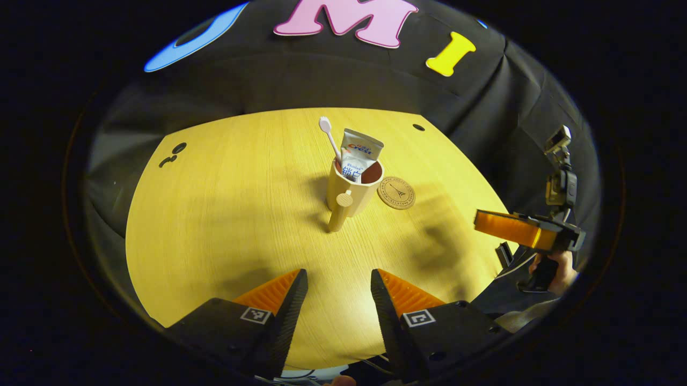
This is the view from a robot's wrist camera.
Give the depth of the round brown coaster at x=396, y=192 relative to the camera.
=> 36.0cm.
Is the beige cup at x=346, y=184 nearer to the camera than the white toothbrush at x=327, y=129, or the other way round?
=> The white toothbrush.
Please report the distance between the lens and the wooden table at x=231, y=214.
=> 26.3cm.
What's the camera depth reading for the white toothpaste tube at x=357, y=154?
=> 20.0cm.
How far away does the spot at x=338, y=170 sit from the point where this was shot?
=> 23.0cm.
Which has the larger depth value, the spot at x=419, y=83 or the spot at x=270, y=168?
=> The spot at x=419, y=83.
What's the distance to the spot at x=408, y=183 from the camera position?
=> 39.1cm.
